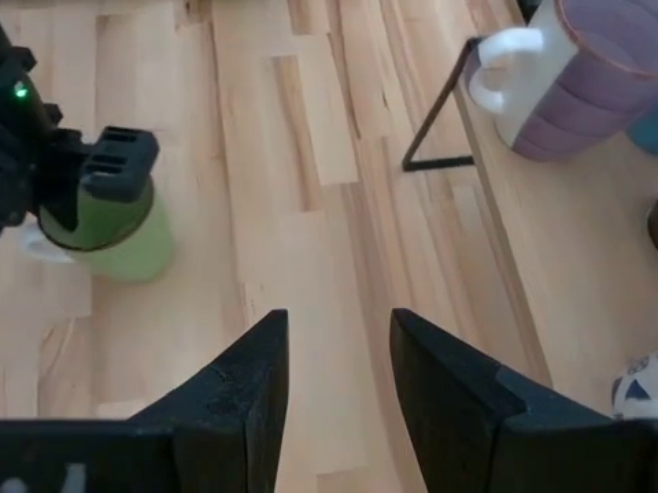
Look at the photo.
fingertip plane to the green mug at (121, 244) (mm): 215
the green mug at (121, 244) side-to-side offset from the jaws (mm; use signs: + is right): -146
planar end effector move to the white handle at (517, 40) (mm; count right and down as positive): [+107, -79]
viewer distance to the white handle at (517, 40) (mm): 241
sideways offset of the ribbed lilac mug at (612, 52) from fingertips (mm; use signs: + is right): +158
